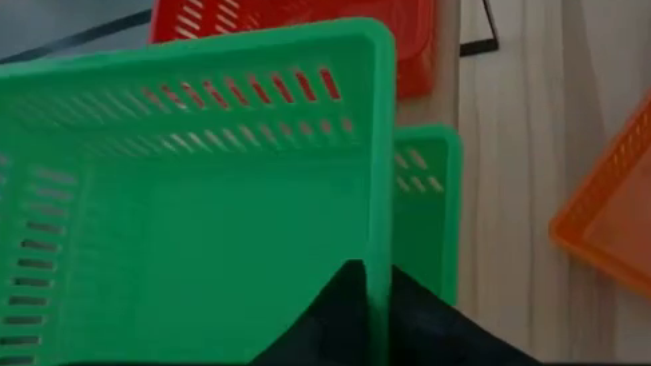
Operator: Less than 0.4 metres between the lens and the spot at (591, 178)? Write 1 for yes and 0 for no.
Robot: 1
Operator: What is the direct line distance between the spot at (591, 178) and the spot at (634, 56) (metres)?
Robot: About 0.120 metres.
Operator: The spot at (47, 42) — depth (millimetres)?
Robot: About 2473 millimetres.
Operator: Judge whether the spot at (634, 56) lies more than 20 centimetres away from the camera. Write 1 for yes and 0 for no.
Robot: 1
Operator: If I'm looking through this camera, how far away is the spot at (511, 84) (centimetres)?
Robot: About 34.0 centimetres.
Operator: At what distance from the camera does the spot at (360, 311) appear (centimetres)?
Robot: About 7.5 centimetres.
